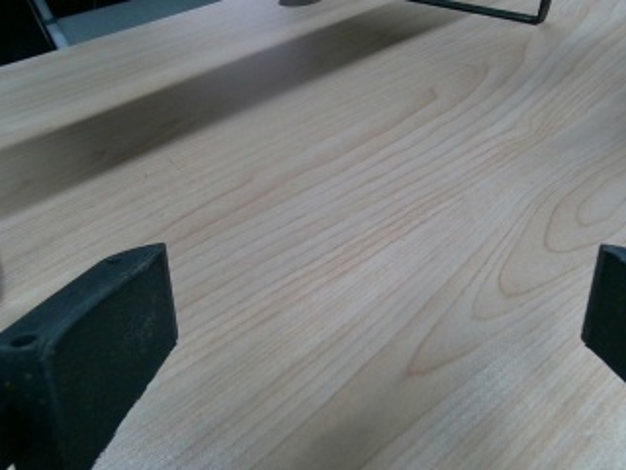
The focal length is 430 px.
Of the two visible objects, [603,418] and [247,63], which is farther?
[247,63]

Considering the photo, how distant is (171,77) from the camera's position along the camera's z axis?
18.04 inches

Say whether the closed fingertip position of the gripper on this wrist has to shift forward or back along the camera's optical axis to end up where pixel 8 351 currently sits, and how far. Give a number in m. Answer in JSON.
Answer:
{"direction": "back", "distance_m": 0.055}

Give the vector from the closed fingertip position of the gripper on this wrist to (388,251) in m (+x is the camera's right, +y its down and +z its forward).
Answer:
(0.028, 0.002, 0.130)

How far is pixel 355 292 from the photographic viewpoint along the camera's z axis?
8.86 inches

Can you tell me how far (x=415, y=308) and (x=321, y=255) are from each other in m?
0.063

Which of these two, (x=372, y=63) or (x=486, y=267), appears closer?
(x=486, y=267)

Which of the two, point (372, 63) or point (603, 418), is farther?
point (372, 63)

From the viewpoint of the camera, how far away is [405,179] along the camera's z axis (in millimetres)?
287

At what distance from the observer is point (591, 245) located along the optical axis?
22.8 cm

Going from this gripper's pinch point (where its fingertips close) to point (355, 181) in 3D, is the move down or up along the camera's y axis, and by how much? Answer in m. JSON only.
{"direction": "up", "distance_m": 0.045}

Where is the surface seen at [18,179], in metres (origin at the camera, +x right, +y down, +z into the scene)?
(-0.233, -0.044, 0.347)

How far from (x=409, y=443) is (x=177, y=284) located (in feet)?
0.490

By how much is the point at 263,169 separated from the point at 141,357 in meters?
0.244

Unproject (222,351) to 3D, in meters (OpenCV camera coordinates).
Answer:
(-0.044, 0.057, 0.210)

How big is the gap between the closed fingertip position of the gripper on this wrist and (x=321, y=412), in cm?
9.9

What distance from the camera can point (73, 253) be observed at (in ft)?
0.897

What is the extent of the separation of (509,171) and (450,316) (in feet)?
0.421

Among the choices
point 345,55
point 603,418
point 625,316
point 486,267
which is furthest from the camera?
point 345,55

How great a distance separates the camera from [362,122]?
346 mm

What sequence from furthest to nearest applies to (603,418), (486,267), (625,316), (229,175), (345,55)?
(345,55)
(229,175)
(486,267)
(603,418)
(625,316)

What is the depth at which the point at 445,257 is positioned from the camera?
23.5cm

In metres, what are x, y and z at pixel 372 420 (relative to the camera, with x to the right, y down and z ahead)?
(0.025, 0.078, 0.177)

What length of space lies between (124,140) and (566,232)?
0.346 m

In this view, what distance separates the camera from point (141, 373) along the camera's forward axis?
8.2cm

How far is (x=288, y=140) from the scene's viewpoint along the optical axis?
34.1 cm

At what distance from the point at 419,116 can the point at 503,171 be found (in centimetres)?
9.2
